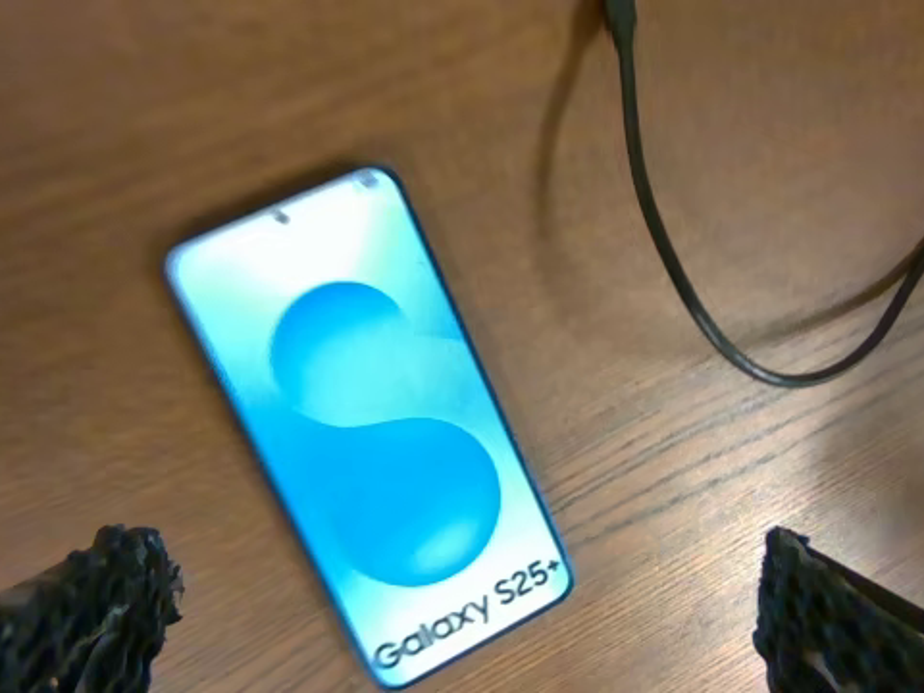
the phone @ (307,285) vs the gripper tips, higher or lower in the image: higher
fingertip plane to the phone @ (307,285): 10.7 centimeters
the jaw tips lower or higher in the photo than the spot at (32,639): higher
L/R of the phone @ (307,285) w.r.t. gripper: left
